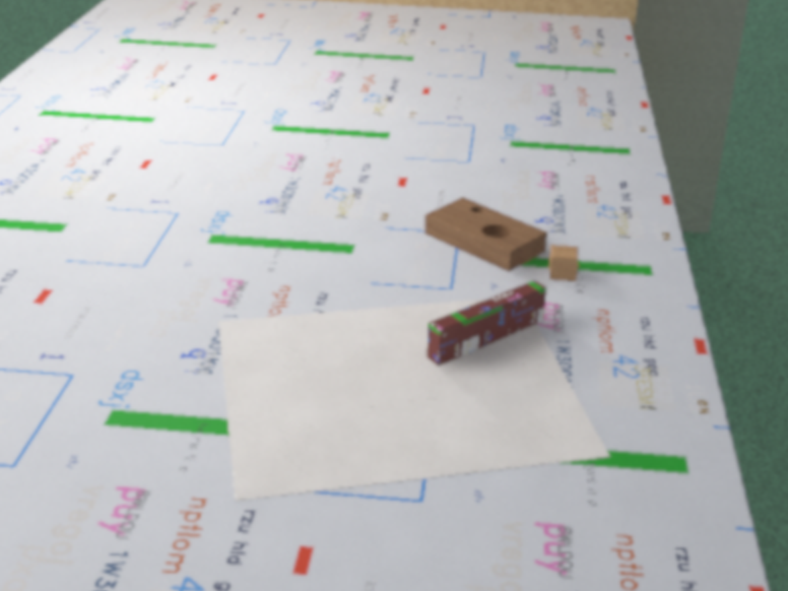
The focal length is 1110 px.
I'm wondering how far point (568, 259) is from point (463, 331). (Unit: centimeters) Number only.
18
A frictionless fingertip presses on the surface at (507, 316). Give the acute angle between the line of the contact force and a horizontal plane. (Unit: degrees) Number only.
1
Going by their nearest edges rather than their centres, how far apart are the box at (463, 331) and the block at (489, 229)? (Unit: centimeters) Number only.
8
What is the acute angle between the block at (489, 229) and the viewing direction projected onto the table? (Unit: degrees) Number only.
47
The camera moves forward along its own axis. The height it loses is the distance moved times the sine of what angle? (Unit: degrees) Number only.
31
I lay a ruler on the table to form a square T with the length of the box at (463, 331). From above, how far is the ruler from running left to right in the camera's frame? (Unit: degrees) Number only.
52
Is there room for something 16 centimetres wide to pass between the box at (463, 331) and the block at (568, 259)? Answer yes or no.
No.
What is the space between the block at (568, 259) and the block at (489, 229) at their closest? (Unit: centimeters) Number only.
2
